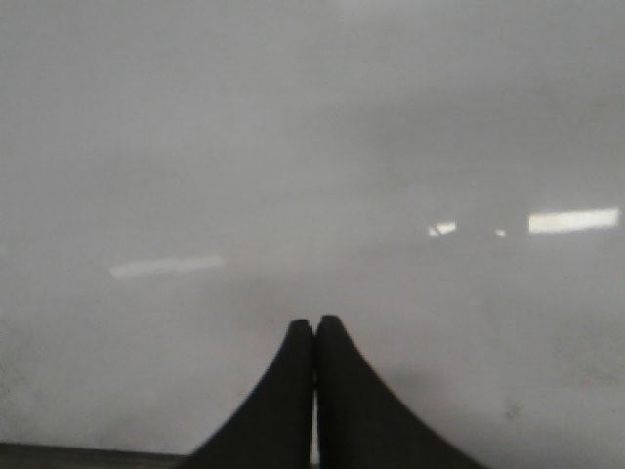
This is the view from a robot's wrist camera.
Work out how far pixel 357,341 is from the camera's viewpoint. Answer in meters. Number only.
0.194
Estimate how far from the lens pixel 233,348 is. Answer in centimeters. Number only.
21.3
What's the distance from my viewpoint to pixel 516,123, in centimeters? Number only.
17.1
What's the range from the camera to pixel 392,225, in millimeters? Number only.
185
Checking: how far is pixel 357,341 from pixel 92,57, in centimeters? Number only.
18.2
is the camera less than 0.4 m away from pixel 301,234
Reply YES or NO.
YES
